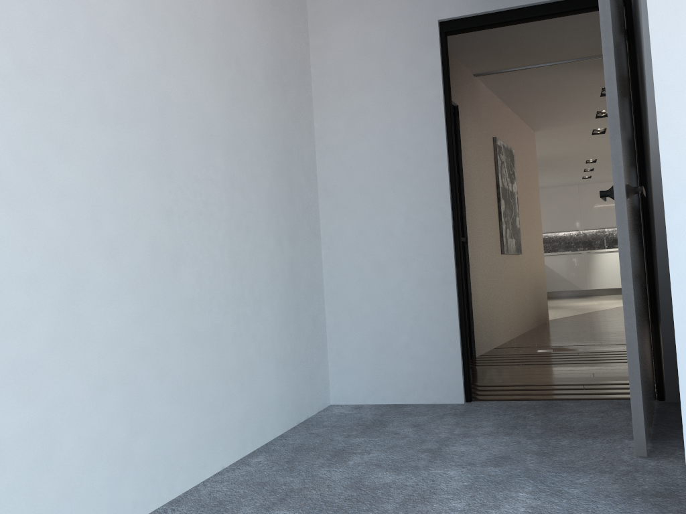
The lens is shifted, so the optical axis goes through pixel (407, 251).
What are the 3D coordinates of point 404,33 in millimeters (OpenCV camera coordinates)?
(-15, -1212, 3283)

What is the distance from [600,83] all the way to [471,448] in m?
4.63

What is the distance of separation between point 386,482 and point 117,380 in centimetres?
93

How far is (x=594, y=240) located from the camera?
13.5m

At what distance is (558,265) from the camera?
13009 mm

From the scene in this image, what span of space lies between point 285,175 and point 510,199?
360 centimetres

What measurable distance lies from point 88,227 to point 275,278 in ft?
3.79

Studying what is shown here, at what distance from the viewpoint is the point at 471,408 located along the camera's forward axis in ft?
9.92

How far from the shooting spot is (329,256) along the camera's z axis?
3.37 meters

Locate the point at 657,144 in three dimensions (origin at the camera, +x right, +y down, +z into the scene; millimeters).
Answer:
(926, -394, 2185)

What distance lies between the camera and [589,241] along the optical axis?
13506mm

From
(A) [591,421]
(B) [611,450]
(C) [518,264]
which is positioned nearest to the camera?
(B) [611,450]

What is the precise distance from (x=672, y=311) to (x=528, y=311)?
411cm

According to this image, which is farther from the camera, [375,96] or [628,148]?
[375,96]

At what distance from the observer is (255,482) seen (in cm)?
211

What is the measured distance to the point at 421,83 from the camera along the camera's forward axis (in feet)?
10.7

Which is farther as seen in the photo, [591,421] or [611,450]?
[591,421]

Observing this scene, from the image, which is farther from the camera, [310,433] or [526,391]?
[526,391]

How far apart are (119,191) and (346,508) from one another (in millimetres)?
1214

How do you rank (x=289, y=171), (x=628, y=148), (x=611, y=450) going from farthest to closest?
(x=289, y=171) > (x=628, y=148) > (x=611, y=450)

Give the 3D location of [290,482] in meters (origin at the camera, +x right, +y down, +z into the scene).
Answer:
(-0.41, 0.82, 2.07)

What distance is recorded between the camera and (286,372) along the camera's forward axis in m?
2.85

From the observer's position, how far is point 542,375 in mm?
3814
